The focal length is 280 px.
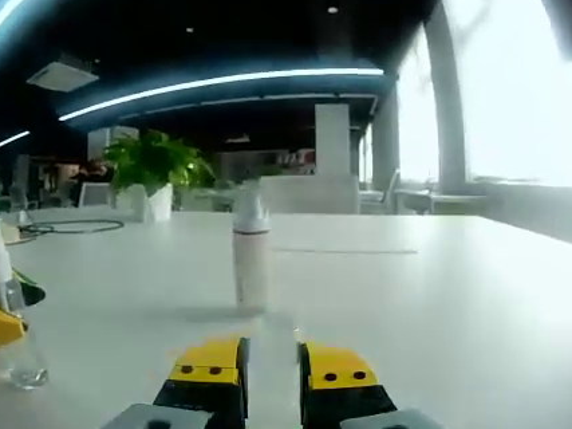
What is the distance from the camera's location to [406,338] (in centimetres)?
20.6

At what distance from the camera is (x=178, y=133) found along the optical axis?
4914 mm

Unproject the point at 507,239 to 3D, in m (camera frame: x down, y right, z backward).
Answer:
(0.065, 0.534, -0.537)

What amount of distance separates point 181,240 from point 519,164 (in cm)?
160.5

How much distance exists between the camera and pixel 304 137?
5.166m

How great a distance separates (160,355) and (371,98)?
5.350m

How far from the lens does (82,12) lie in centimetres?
178.7

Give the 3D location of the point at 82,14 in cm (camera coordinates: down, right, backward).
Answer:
(-204.9, -211.1, -180.8)

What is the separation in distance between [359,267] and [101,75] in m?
4.391

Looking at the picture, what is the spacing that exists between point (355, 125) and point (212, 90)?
277.0 centimetres

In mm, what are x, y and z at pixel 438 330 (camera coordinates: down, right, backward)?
(103, 134, -210)

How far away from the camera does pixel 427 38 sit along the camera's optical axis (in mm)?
2224

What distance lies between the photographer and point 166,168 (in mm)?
847

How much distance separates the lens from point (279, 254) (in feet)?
1.675

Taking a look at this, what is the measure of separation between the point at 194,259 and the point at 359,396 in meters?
0.428

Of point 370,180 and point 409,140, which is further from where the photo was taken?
point 370,180

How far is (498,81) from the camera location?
1194 millimetres

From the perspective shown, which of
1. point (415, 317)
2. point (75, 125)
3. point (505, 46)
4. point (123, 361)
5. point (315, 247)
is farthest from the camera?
point (75, 125)

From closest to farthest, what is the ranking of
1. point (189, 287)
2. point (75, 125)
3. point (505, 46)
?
point (189, 287) < point (505, 46) < point (75, 125)

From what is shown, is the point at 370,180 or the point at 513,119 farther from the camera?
the point at 370,180

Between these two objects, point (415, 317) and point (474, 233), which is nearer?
point (415, 317)

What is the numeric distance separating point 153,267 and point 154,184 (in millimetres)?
525

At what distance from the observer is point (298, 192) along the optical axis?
4.208ft
